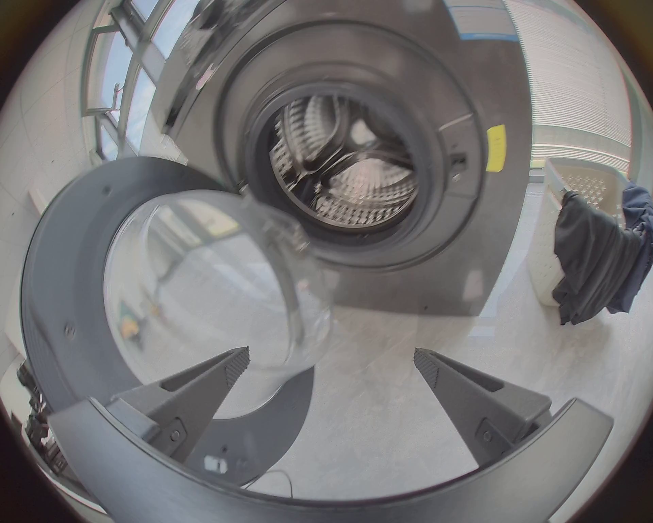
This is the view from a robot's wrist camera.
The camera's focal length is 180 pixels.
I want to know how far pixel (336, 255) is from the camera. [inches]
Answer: Roughly 15.4 inches.
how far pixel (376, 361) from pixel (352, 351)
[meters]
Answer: Roughly 0.086 meters.
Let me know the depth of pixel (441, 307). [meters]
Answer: Roughly 0.429 meters.
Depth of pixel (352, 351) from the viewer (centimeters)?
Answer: Roughly 54.2 centimeters.
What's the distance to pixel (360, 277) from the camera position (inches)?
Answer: Roughly 17.1 inches.
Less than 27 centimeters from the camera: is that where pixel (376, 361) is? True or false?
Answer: False.
